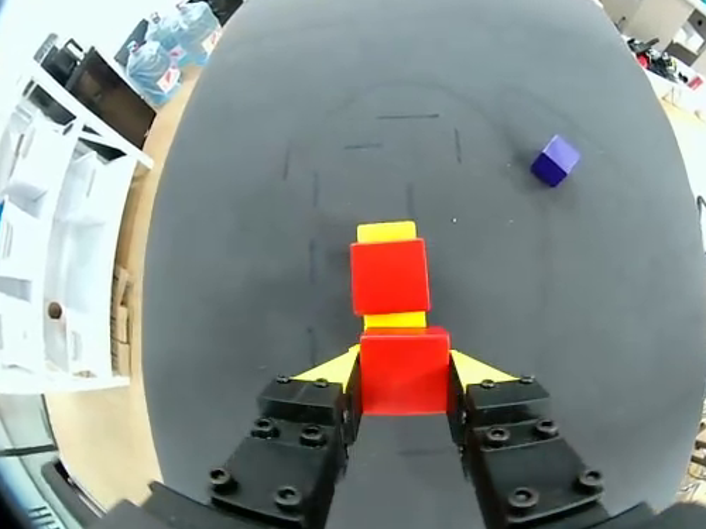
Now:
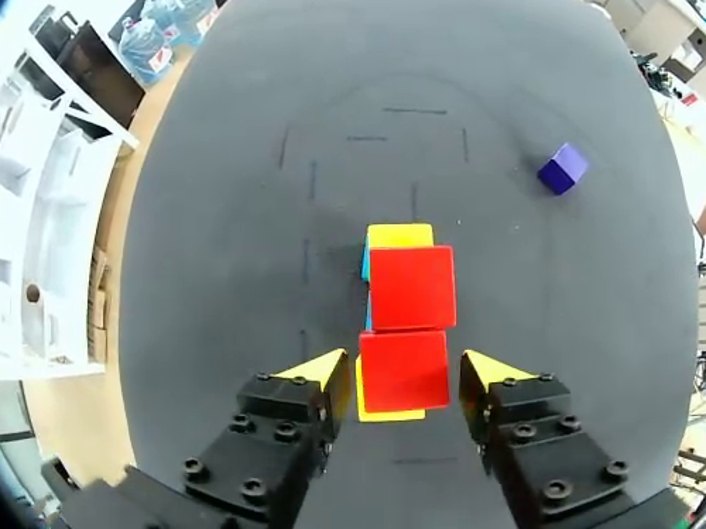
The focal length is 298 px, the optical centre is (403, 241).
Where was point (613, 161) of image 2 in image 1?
[609, 151]
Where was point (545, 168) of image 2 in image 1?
[537, 162]
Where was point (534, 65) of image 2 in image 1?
[525, 62]
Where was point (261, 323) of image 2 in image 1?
[273, 324]
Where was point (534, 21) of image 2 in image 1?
[524, 19]
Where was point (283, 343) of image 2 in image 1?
[292, 341]
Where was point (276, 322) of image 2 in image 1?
[285, 322]
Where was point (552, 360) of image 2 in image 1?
[554, 351]
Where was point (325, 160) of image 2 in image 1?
[326, 169]
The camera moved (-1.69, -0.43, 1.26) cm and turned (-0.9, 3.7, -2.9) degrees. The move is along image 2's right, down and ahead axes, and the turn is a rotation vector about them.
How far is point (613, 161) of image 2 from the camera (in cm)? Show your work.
Match in image 1: (609, 151)
Lens distortion: too large to triangulate
Estimated depth ≈ 26.4 cm
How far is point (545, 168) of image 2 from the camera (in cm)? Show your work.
Match in image 1: (537, 162)
Lens distortion: too large to triangulate
Estimated depth ≈ 23.5 cm
